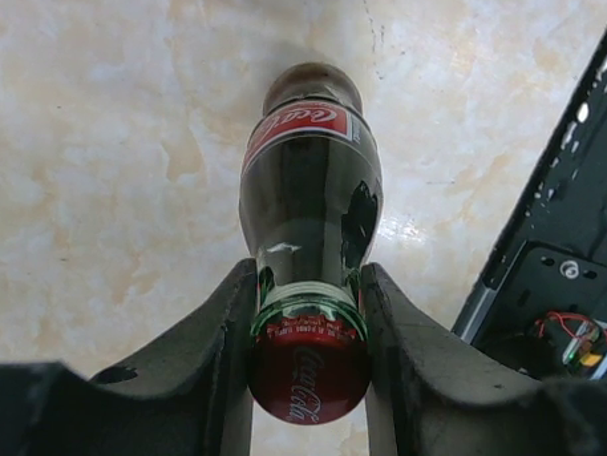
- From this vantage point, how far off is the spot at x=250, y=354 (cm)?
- It's roughly 8.5 centimeters from the lens.
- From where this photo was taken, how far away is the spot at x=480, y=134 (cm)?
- The depth is 35.7 centimeters.
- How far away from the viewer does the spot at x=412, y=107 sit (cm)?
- The camera is 35.1 centimeters from the spot at x=412, y=107.
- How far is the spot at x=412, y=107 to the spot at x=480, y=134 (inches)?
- 2.1 inches
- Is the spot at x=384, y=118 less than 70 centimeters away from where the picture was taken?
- yes
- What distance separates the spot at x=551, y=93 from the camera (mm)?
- Maybe 343 millimeters.
